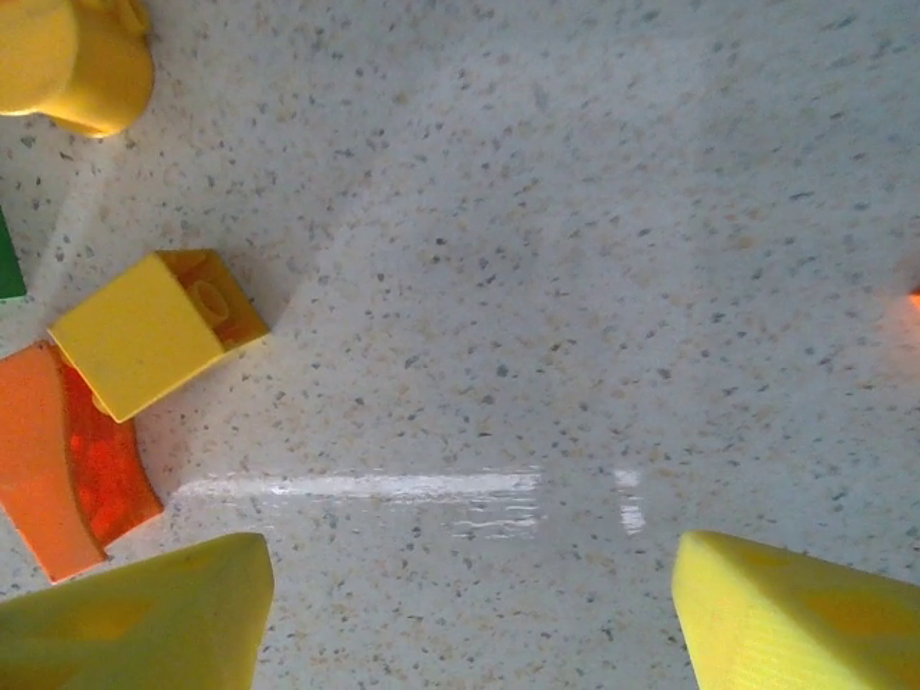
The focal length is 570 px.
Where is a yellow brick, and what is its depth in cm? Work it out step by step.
Location: (151, 329)
Edge pixels: (82, 375), (233, 277)
Size in the image = √((233 - 82)² + (375 - 277)²) = 180 px
Real size ≈ 4.8 cm
Depth = focal length · real size / size in the image = 570 · 4.8 / 180 = 15.2 cm
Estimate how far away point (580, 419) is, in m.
0.18
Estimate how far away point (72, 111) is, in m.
0.14
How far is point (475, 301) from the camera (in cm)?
17.3
